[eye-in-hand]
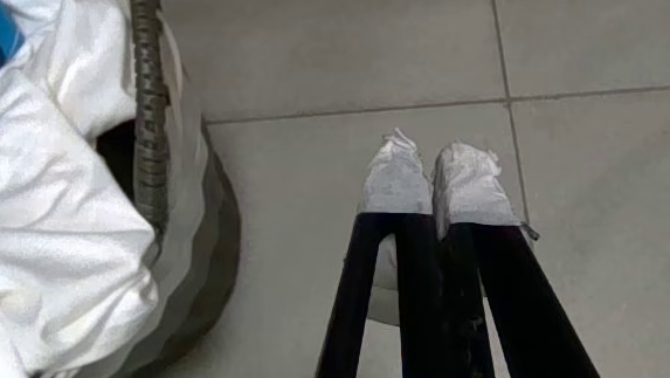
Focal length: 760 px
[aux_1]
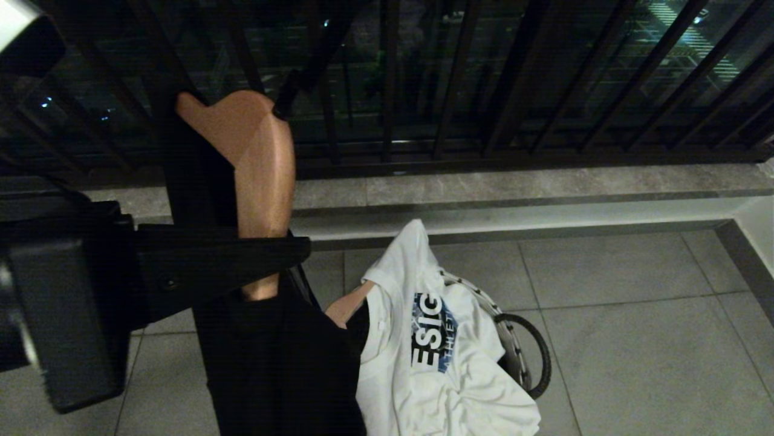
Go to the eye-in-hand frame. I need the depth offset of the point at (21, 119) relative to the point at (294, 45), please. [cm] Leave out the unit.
-39.9
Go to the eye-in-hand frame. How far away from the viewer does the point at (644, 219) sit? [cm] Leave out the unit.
71.3
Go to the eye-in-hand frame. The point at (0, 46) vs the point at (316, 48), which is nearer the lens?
point at (0, 46)
